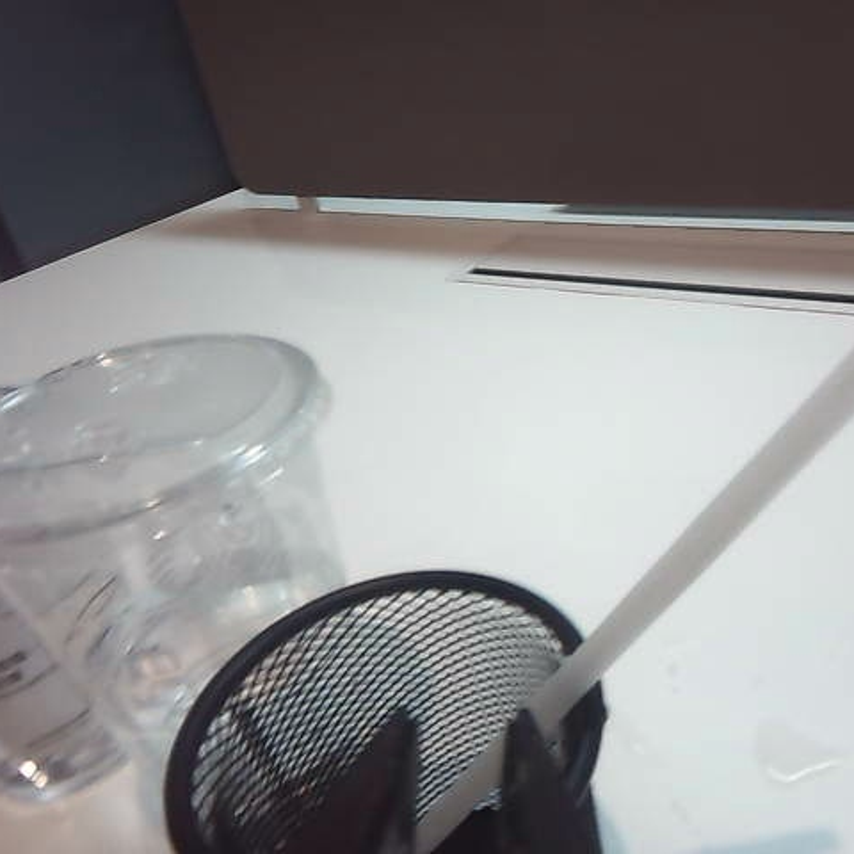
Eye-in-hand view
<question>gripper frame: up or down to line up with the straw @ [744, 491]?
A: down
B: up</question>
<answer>A</answer>
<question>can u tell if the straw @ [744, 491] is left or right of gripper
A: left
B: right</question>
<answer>B</answer>
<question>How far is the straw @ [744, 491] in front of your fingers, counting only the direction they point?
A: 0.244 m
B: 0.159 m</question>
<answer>A</answer>
